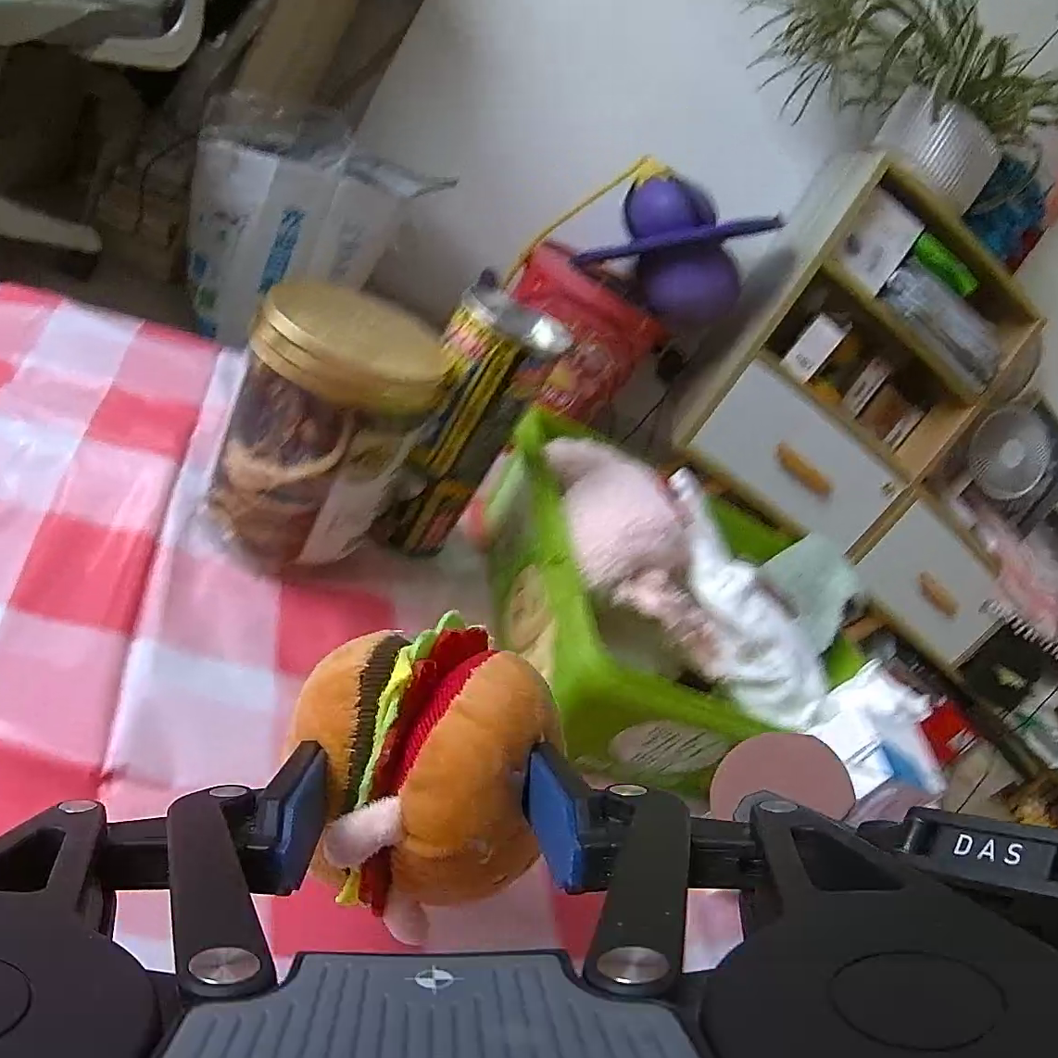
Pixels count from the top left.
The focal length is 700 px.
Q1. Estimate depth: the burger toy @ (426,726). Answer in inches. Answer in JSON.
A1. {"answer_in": 5.4}

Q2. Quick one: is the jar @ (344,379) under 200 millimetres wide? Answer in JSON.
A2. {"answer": true}

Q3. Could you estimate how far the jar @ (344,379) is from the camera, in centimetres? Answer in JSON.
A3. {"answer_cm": 23.9}

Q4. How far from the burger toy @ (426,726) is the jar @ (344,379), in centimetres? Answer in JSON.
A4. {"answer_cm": 15.0}

